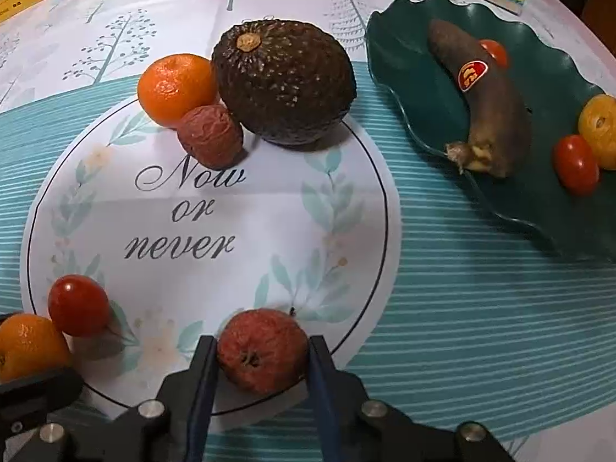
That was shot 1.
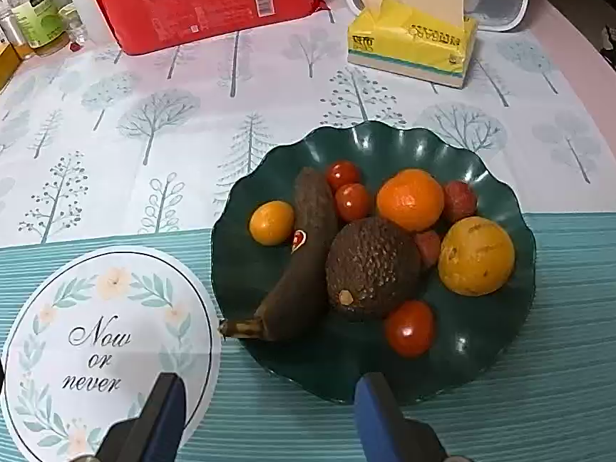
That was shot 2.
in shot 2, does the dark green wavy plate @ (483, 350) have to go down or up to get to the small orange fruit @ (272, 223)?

up

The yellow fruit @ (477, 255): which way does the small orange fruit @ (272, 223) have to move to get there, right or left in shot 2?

right

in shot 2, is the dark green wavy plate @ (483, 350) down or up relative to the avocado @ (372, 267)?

down

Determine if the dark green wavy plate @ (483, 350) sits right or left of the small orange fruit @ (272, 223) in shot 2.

right

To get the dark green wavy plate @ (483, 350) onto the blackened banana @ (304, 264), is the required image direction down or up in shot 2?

up

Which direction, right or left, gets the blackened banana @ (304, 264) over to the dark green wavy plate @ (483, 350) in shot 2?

right

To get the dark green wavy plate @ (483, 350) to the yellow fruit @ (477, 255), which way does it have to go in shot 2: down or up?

up

